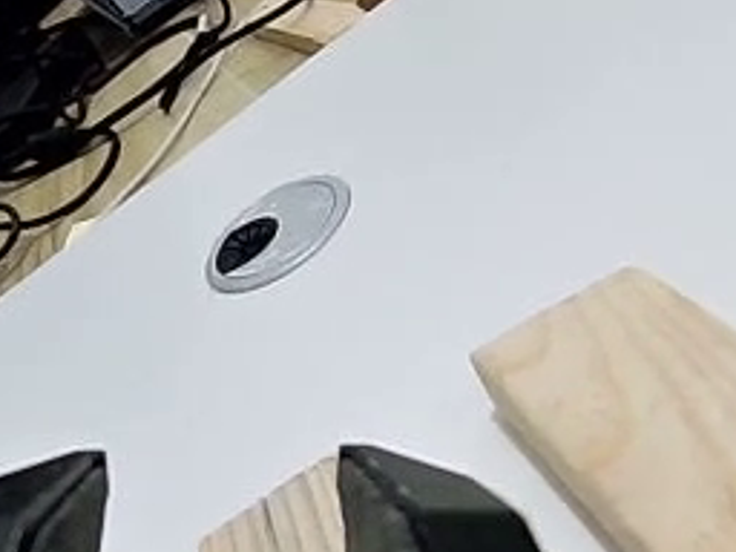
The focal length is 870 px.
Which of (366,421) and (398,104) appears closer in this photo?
(366,421)

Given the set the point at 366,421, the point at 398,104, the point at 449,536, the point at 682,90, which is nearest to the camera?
the point at 449,536

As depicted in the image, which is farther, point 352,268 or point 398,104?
point 398,104

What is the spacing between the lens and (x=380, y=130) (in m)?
0.33

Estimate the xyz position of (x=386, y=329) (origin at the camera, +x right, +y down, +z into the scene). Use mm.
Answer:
(5, 15, 240)

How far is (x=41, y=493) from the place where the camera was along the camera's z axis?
3.07 inches

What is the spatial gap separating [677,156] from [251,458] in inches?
5.09

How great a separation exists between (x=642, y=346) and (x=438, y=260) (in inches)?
3.68

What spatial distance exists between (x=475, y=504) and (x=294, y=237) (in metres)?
0.23

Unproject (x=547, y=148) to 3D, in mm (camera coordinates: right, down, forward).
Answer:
(49, -35, 269)

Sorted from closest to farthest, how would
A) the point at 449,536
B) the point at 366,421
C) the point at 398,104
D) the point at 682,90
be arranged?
the point at 449,536
the point at 366,421
the point at 682,90
the point at 398,104

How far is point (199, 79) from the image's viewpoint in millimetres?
522

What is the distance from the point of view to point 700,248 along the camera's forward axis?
0.689ft

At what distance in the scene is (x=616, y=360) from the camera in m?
0.17

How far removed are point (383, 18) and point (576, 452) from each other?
0.29 metres

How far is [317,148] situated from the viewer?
0.35 meters

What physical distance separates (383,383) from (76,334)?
0.527 ft

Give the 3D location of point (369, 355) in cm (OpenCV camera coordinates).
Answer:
(0.0, 2.1, 23.5)

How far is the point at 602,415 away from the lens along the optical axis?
0.524ft

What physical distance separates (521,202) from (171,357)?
0.12 m

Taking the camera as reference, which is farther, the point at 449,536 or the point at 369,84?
the point at 369,84

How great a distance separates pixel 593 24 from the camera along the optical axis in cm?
31.2

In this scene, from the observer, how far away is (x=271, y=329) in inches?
10.56
